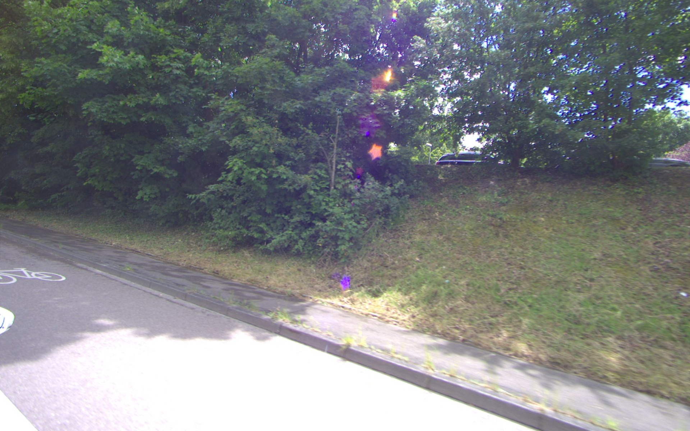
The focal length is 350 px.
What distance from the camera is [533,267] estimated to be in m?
6.83

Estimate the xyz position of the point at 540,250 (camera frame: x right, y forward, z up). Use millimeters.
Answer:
(4076, 7456, -511)

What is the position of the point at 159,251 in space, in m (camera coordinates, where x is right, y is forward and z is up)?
(-4.91, 9.28, -0.67)

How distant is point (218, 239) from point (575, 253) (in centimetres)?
871

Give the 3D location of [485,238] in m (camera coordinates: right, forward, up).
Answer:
(3.21, 8.19, -0.29)

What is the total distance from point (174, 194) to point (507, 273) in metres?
10.4

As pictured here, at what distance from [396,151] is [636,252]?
19.0 feet

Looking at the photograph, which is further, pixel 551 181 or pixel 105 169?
pixel 105 169

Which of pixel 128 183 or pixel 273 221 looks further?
pixel 128 183

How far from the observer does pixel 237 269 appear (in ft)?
26.0

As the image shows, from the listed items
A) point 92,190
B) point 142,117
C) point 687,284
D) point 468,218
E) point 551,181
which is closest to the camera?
point 687,284

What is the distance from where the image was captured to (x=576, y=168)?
10246 millimetres

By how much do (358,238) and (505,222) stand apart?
3670 mm

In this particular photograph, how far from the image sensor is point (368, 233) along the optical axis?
358 inches

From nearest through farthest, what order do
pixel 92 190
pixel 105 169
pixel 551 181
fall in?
pixel 551 181, pixel 105 169, pixel 92 190

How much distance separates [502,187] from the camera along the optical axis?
34.9 feet

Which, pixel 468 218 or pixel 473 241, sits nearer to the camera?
pixel 473 241

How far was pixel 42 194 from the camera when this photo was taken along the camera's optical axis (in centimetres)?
1553

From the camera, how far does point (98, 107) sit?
9.49 metres

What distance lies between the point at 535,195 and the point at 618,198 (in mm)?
1857

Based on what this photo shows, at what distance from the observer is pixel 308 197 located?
8489mm

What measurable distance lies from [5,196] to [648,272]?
22953 mm

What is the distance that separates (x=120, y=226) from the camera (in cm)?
1241
